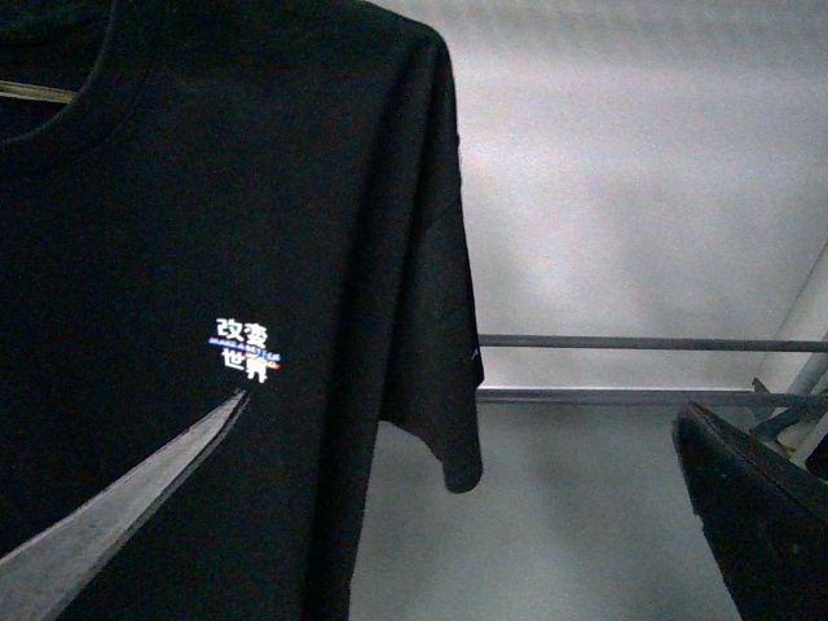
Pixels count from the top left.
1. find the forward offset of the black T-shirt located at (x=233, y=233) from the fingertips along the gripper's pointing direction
Around 19.2 centimeters to go.
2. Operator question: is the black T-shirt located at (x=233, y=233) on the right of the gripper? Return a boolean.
False
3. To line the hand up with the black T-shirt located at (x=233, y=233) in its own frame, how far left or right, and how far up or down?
It's 11.0 centimeters left and 3.6 centimeters down.
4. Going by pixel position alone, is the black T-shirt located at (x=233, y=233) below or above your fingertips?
The black T-shirt located at (x=233, y=233) appears above the fingertips in the camera image.
